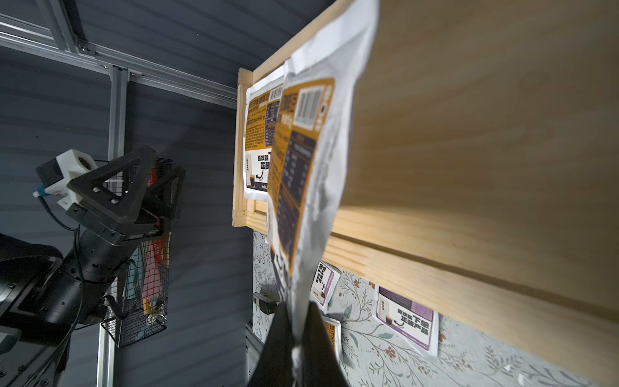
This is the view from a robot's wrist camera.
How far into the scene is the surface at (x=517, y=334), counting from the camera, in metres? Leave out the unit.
0.080

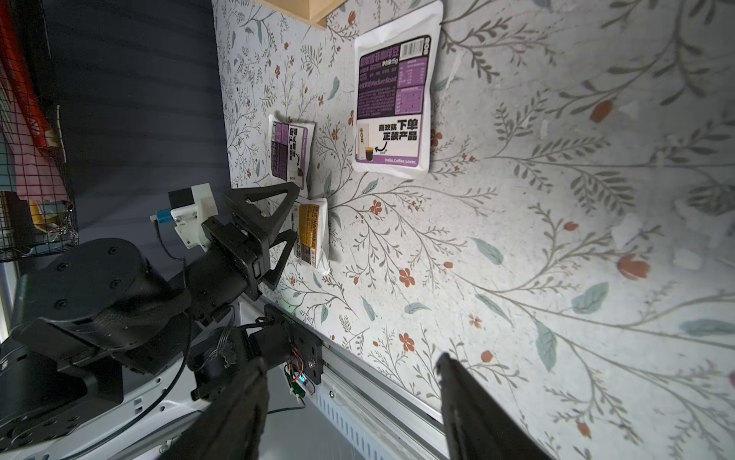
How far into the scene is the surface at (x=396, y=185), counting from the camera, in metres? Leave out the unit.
0.255

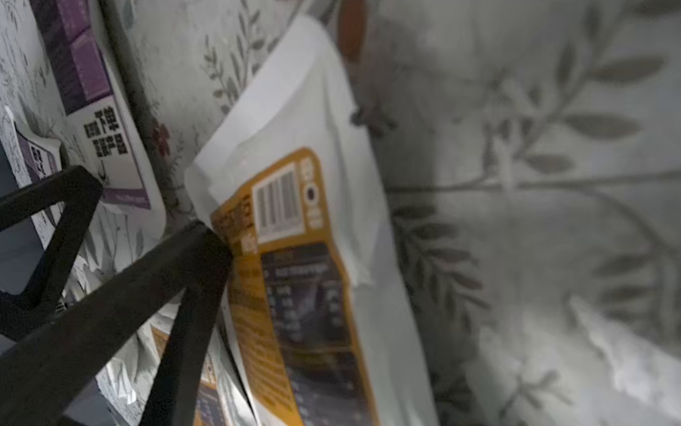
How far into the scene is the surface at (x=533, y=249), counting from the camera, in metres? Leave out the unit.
0.074

